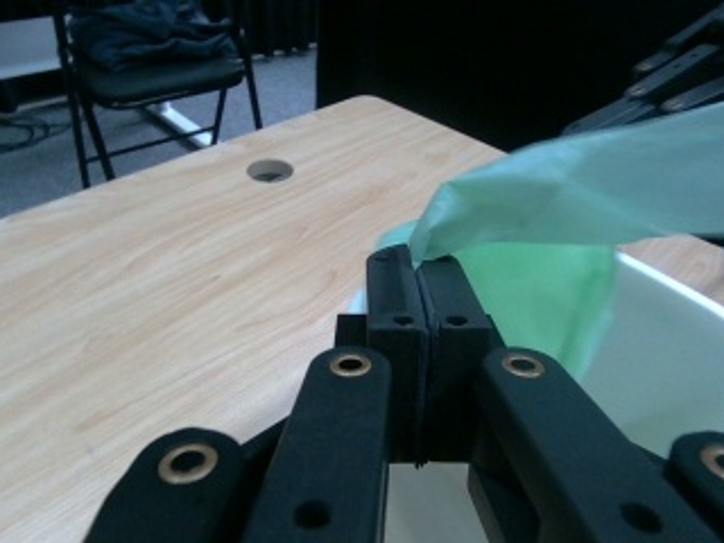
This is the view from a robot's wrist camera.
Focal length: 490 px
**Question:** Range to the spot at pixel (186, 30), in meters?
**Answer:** 1.199 meters

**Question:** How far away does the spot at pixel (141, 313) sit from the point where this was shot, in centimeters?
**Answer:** 36.4 centimeters

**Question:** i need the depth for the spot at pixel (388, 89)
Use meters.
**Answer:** 1.406 meters

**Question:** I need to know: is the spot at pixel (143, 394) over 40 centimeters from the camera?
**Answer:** no

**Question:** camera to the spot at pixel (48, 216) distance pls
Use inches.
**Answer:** 17.5 inches

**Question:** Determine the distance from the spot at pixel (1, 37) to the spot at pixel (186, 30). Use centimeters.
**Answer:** 77.5 centimeters

